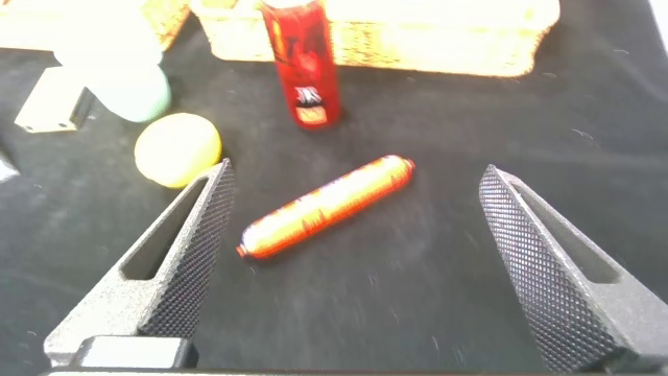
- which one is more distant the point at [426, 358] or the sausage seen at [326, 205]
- Ranking the point at [426, 358] and the sausage seen at [326, 205] by depth, the farther comes out as the sausage seen at [326, 205].
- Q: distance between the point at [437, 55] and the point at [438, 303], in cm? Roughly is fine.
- The point at [437, 55] and the point at [438, 303] sit about 27 cm from each other.
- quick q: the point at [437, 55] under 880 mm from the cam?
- yes
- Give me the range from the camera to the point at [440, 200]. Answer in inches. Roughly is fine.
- In this image, the depth of the point at [440, 200] is roughly 12 in.
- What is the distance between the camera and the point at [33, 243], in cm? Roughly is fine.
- From the lens, the point at [33, 243] is about 34 cm away.
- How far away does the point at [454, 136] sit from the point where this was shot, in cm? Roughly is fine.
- Looking through the camera, the point at [454, 136] is about 35 cm away.
